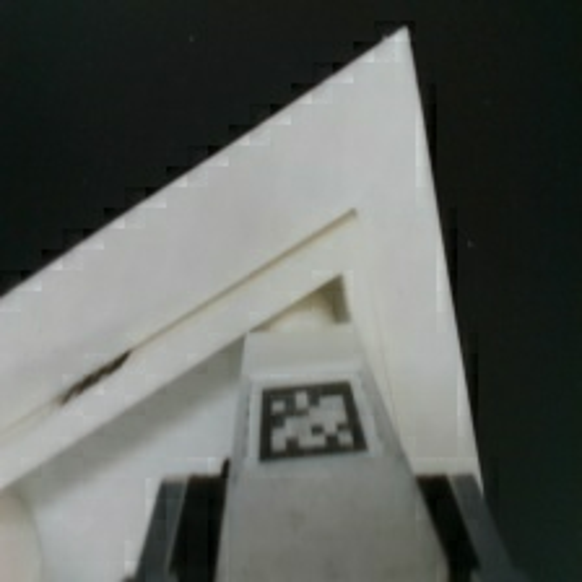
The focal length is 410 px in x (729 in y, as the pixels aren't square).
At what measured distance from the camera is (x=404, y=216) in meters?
0.107

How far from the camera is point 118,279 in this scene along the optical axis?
113 mm

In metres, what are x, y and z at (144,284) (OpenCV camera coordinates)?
(-0.041, 0.000, 0.112)

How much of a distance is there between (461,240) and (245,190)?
7.3 centimetres

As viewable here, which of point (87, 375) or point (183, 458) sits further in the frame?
point (183, 458)

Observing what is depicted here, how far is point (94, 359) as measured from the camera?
116mm

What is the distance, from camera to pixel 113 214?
0.137 m

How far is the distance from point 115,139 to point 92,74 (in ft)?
0.043

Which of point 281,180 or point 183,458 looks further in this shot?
point 183,458

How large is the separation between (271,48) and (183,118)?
0.031m

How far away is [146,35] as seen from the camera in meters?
0.130

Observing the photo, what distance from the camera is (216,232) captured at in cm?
10.9

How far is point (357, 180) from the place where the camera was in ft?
0.348

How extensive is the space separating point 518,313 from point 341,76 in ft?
0.263

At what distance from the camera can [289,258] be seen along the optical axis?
0.361 feet

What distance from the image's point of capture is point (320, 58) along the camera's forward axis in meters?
0.129

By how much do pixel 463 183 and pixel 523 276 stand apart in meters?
0.027

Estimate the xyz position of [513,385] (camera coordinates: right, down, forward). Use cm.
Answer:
(7.5, 1.9, 14.2)

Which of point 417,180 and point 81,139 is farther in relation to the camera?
point 81,139

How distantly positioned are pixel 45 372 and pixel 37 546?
55 mm

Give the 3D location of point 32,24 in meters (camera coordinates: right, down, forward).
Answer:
(-0.083, -0.047, 0.130)
